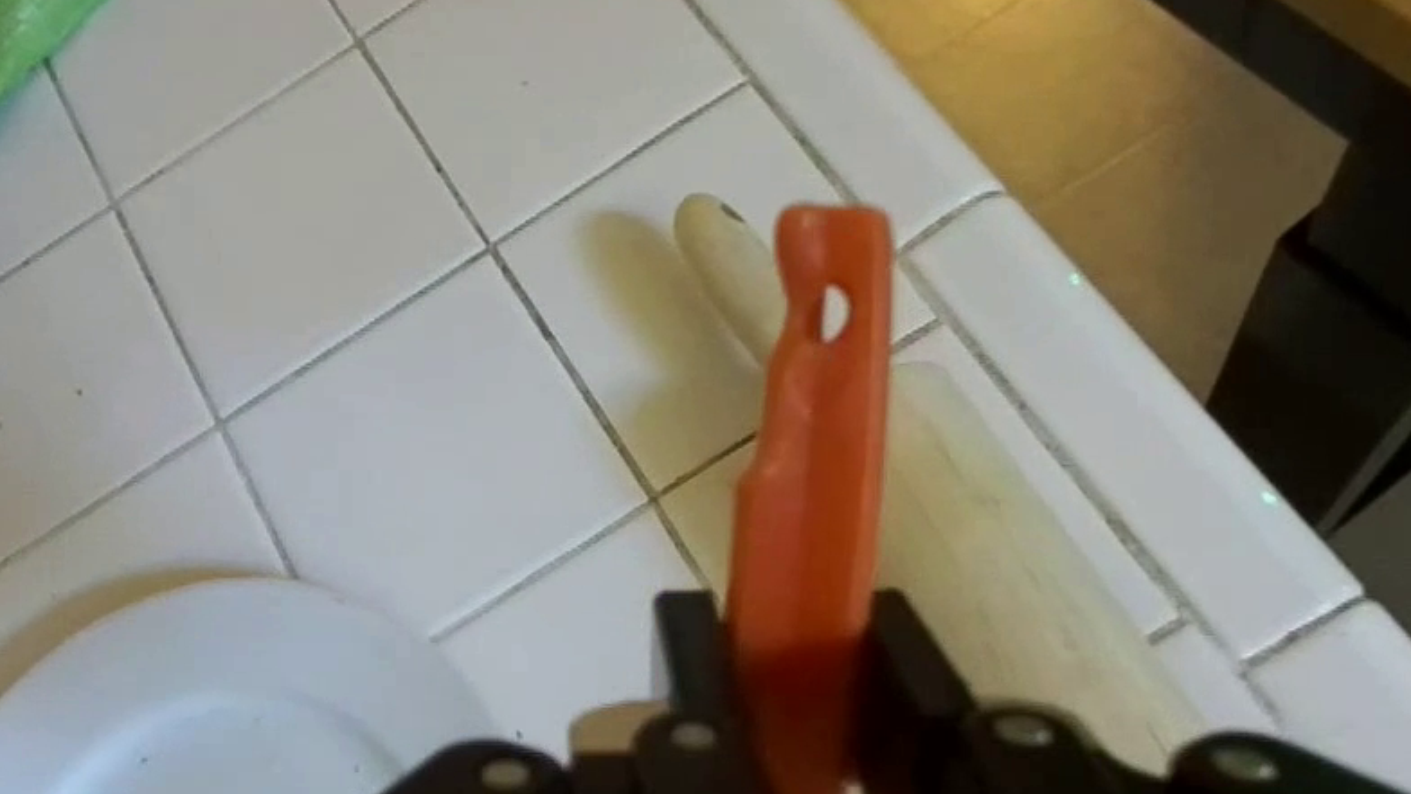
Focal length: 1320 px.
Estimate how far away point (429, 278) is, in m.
0.454
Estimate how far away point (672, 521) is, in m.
0.401
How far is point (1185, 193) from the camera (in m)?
1.470
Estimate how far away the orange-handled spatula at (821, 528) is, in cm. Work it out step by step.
Actual size ≈ 1.7 cm
Edge pixels: (732, 522), (879, 533)
Apparent size = √((879 - 732)² + (533 - 522)²) = 147 px
Distance = focal length × actual size / apparent size = 1320 × 1.7 / 147 = 15.3 cm
